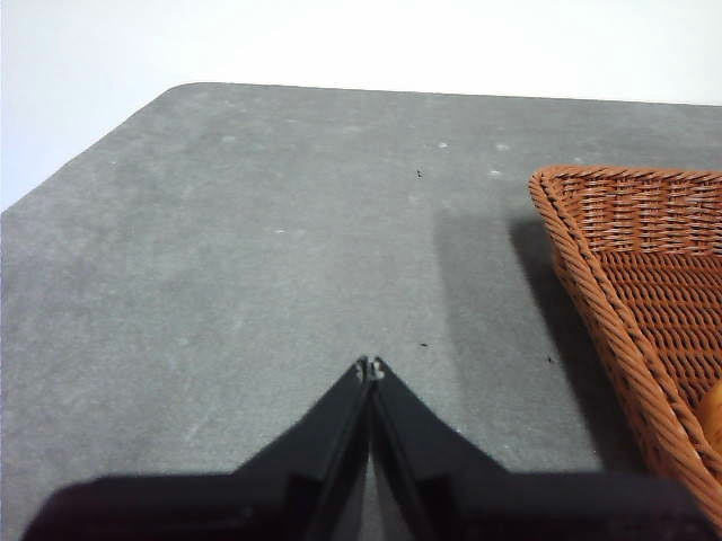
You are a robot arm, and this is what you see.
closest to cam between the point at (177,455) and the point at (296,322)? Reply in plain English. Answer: In the comparison between the point at (177,455) and the point at (296,322), the closer to the camera is the point at (177,455).
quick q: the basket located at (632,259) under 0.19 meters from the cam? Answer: No
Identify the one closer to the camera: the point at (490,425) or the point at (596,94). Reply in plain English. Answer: When the point at (490,425) and the point at (596,94) are compared by distance to the camera, the closer is the point at (490,425).
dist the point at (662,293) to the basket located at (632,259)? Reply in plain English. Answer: The point at (662,293) and the basket located at (632,259) sit about 0.038 meters from each other.
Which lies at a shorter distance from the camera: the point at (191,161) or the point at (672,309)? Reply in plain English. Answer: The nearer to the camera, of the point at (191,161) and the point at (672,309), is the point at (672,309).
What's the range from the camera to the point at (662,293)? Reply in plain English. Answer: The camera is separated from the point at (662,293) by 0.334 meters.
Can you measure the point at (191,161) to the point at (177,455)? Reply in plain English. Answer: The point at (191,161) and the point at (177,455) sit about 0.340 meters from each other.
